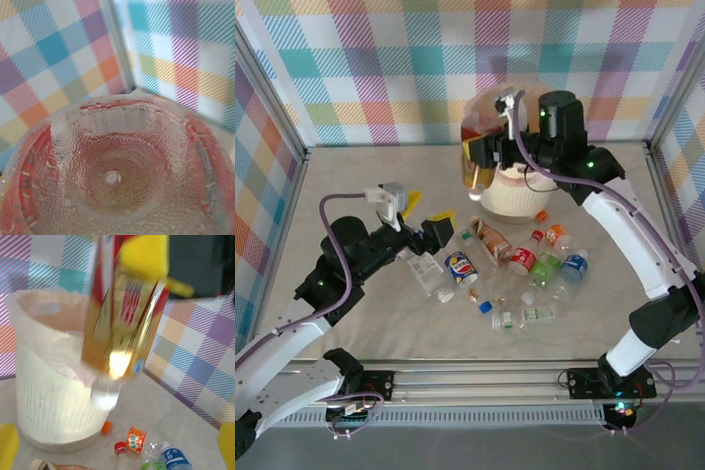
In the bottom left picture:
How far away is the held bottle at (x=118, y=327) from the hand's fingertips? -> 95 millimeters
